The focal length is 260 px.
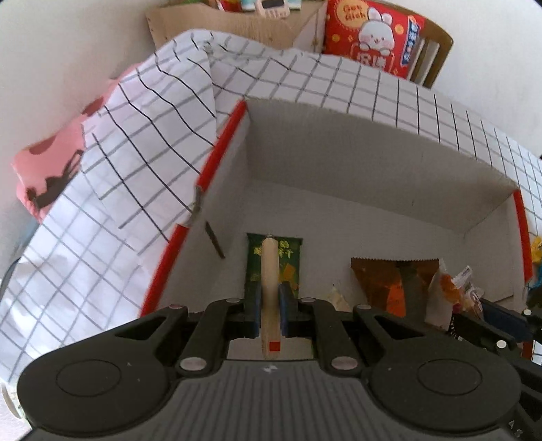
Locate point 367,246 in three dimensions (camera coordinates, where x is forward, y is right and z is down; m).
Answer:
(0.248, 0.097, 0.026)

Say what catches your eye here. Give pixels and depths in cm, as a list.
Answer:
- box (375, 176): 23.0 cm
- tan stick snack (269, 272): 13.5 cm

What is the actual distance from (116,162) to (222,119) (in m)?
0.155

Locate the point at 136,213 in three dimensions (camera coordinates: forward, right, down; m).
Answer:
(0.267, -0.154, -0.009)

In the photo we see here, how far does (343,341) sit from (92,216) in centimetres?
29.9

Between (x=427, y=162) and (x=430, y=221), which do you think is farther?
(x=430, y=221)

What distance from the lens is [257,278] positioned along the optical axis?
22.2 centimetres

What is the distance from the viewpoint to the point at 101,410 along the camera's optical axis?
0.114 feet

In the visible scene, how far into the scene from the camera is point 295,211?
265mm

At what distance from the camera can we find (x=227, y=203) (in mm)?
209

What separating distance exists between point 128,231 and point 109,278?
5.7 cm

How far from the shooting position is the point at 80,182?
0.832 ft

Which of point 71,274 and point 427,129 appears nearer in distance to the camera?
point 71,274

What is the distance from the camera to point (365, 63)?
74.0cm

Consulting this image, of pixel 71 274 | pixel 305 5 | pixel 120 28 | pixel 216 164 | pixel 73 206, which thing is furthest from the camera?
pixel 305 5

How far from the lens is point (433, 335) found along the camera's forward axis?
62 millimetres

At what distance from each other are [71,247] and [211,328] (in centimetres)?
26.2

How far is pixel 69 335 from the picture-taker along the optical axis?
190mm
